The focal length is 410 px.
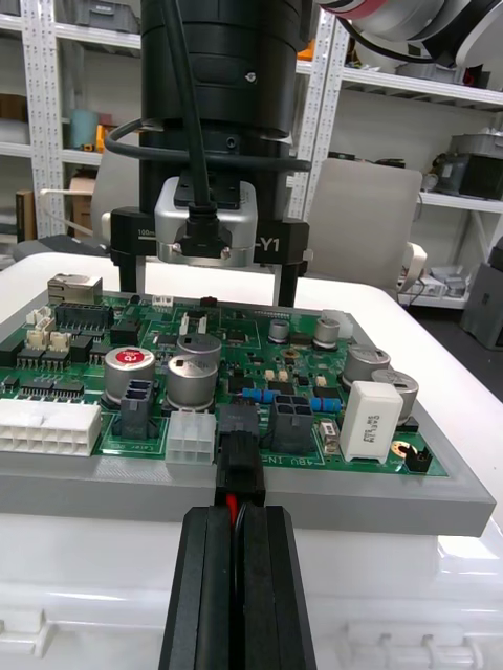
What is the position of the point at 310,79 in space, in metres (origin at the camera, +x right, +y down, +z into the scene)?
(0.316, -1.288, 2.056)

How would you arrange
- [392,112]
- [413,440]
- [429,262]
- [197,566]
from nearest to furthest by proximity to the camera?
[197,566] → [413,440] → [392,112] → [429,262]

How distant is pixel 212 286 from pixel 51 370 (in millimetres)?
576

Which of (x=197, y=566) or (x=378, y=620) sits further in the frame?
(x=378, y=620)

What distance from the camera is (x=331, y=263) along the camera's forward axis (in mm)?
1740

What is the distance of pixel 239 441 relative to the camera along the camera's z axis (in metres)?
0.12

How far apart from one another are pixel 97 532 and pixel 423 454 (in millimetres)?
107

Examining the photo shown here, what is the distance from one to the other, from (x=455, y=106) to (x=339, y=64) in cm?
103.7

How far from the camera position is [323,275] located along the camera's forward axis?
5.751 feet

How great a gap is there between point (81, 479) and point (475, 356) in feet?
8.51

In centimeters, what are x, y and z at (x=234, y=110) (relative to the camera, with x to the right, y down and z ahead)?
(-0.7, -11.5, 21.1)

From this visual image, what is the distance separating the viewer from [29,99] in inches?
82.71

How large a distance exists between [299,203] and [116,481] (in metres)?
2.24

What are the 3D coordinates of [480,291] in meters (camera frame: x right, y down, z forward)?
(1.476, -0.267, 2.593)

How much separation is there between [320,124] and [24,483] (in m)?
2.37

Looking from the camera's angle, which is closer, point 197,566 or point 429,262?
point 197,566

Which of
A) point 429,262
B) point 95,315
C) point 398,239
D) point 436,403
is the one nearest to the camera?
point 95,315

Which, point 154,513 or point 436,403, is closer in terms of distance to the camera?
point 154,513

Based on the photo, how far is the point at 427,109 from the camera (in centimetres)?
259.6

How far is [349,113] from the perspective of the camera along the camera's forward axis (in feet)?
8.47

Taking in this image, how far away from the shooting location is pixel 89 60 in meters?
2.36

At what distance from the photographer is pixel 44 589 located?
0.13 meters

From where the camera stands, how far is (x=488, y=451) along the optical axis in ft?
1.27
